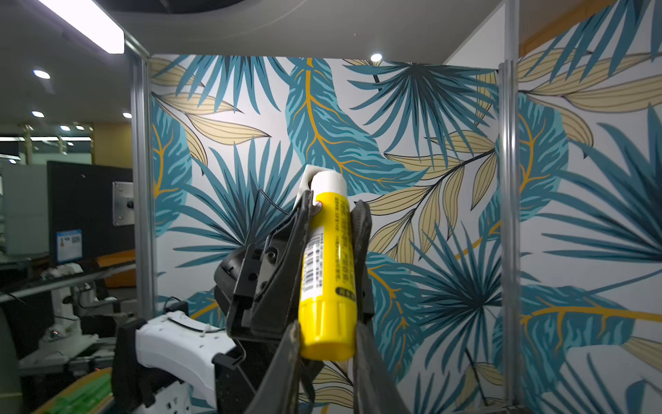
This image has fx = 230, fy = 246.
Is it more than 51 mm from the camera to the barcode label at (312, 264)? Yes.
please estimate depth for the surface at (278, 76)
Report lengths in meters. It's about 0.609 m away.
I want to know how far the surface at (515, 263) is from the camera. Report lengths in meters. Estimated at 0.690 m.
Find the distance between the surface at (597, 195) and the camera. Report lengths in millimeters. I'd say 509 mm.
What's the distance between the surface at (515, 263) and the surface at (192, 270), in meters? About 0.916 m.
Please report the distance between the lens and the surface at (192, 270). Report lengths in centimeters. Maybe 60.7 cm.
